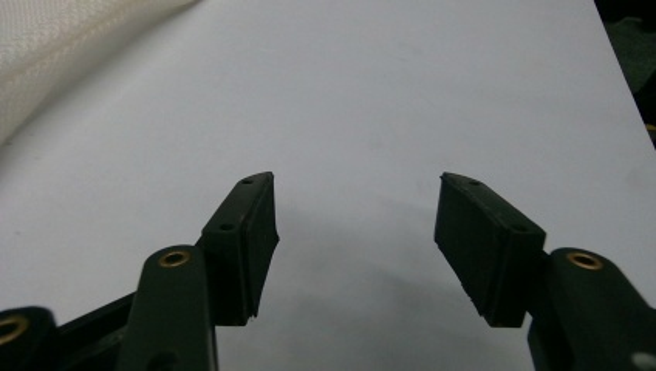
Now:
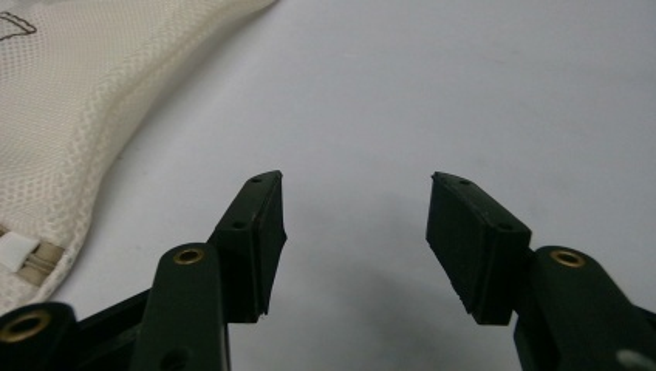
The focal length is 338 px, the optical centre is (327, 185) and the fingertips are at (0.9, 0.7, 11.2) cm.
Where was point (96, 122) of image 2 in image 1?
out of view
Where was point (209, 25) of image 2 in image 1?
[121, 13]
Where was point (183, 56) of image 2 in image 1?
[88, 42]
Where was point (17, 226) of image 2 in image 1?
out of view
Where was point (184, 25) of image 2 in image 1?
[90, 9]
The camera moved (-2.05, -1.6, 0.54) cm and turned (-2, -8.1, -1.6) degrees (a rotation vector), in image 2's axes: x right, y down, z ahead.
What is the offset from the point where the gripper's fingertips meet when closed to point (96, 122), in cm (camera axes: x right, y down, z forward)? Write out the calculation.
In image 1: out of view, so can't triangulate
Depth by eye: about 17.8 cm
Right of the camera = (x - centre x) * depth / focal length = (96 - 327) * 17.8 / 338 = -12.2 cm
Down from the camera = (y - centre y) * depth / focal length = (122 - 185) * 17.8 / 338 = -3.3 cm
Offset = (right, down, depth) - fingertips = (-12.2, -3.3, 17.8) - (0.9, 0.7, 11.2) = (-13.1, -4.0, 6.6) cm
Between the fingers? no
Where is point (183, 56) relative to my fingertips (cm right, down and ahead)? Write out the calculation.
In image 1: (88, 42)
Lens distortion: small
Corrected for the turn = (88, 42) rotated by (2, 8.1, 1.6) degrees = (154, 35)
Parallax in x = 154 - 183 = -29 px
Pixels from centre = 154 - 327 = -173 px
Depth = (focal length * move right - pixels from centre * move ahead) / parallax = (338 * (-2.05) - (-173) * 0.54) / (-29) = (-692.9 - (-93.42)) / (-29) = -599.48 / (-29) = 20.7 cm
Right of the camera = (x - centre x) * depth / focal length = (183 - 327) * 20.7 / 338 = -8.8 cm
Down from the camera = (y - centre y) * depth / focal length = (56 - 185) * 20.7 / 338 = -7.9 cm
Offset = (right, down, depth) - fingertips = (-8.8, -7.9, 20.7) - (0.9, 0.7, 11.2) = (-9.7, -8.6, 9.5) cm
Between the fingers? no
